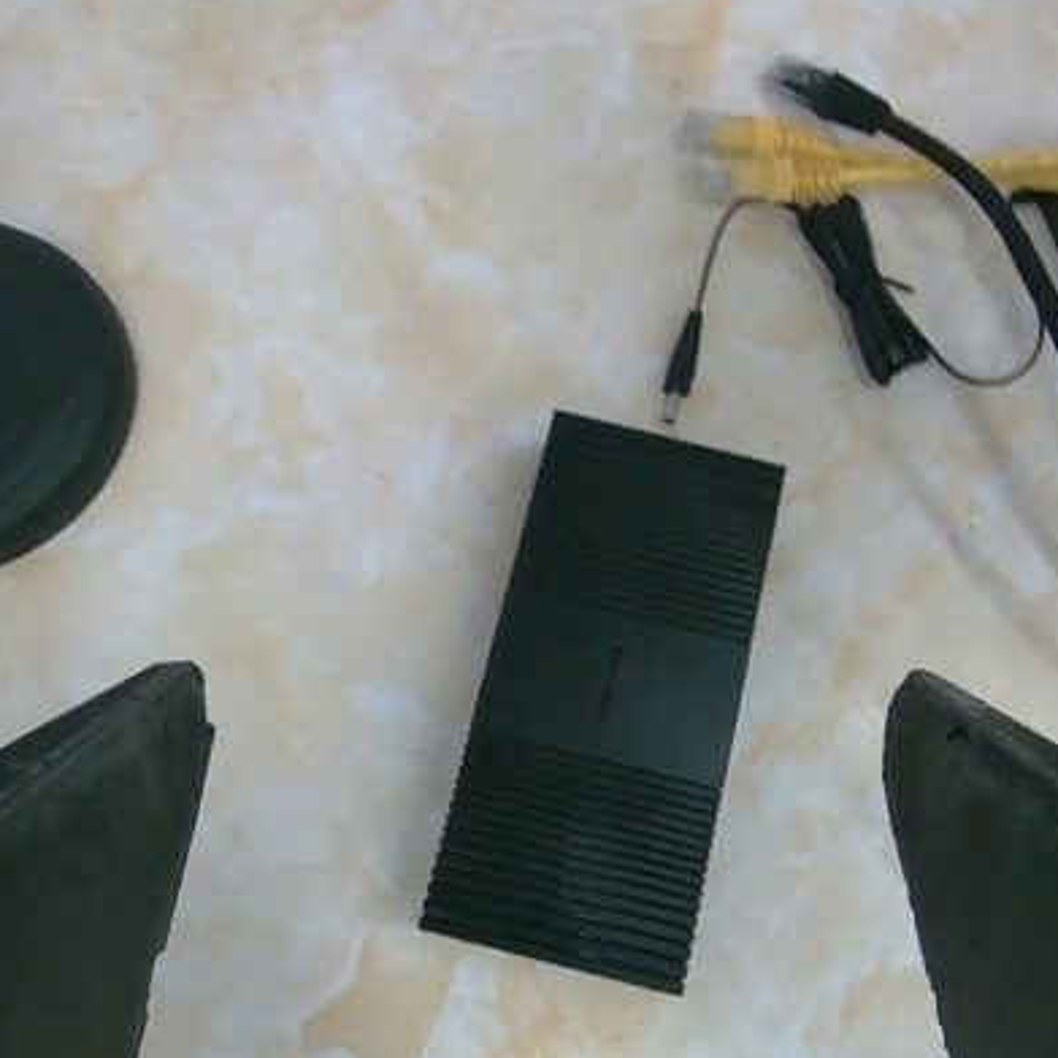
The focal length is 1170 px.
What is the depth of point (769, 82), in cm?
38.5
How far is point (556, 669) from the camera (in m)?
0.30
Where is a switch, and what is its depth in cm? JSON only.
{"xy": [621, 696], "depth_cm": 29.5}
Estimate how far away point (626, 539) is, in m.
0.31
